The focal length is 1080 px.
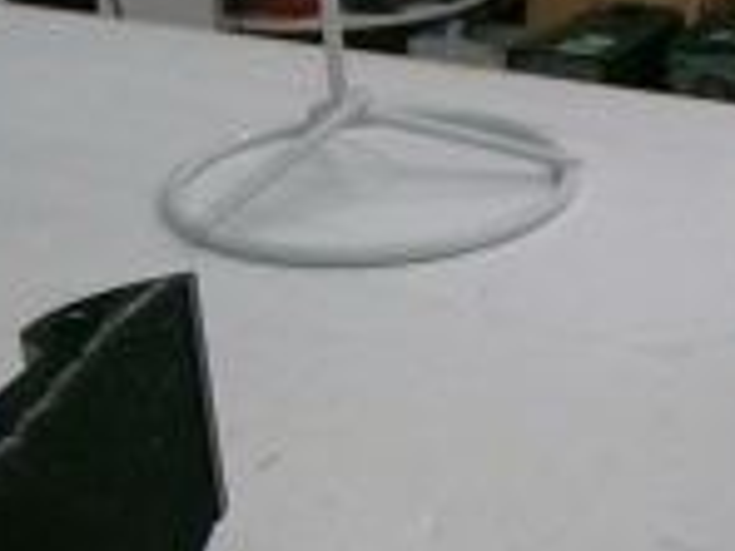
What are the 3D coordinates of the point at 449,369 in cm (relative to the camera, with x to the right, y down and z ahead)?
(2.0, 2.3, 26.1)

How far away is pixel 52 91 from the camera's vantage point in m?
0.51

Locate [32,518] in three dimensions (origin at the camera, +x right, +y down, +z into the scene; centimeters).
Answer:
(-2.0, 1.5, 7.1)

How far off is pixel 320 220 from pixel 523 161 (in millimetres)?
83

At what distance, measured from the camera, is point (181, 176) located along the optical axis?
1.259 ft

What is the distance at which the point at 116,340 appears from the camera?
0.08 m

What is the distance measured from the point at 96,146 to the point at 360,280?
0.543 feet

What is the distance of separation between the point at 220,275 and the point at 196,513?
0.23m

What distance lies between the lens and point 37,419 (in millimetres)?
72

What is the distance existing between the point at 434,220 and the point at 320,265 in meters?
0.04

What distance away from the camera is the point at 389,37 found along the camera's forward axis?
299.4 cm

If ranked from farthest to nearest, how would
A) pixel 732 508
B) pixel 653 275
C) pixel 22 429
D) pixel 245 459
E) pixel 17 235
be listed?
1. pixel 17 235
2. pixel 653 275
3. pixel 245 459
4. pixel 732 508
5. pixel 22 429

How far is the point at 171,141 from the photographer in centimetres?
43.1

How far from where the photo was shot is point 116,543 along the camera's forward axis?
81 millimetres

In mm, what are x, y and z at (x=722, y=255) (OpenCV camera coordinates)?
(103, -6, 303)

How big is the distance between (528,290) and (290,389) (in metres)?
0.07

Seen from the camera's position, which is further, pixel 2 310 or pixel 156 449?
pixel 2 310

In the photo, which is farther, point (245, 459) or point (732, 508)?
point (245, 459)

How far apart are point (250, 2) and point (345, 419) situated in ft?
9.97

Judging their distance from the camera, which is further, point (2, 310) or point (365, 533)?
point (2, 310)

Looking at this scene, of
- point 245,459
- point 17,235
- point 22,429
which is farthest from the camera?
point 17,235

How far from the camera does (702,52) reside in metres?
1.72

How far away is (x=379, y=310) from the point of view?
0.29 metres
